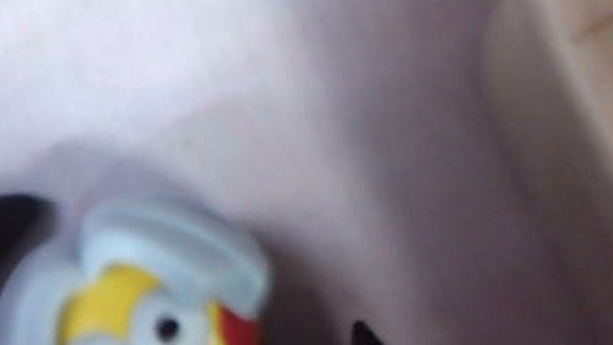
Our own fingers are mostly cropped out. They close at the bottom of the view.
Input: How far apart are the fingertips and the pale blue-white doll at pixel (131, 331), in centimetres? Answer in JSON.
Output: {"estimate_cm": 0.6}
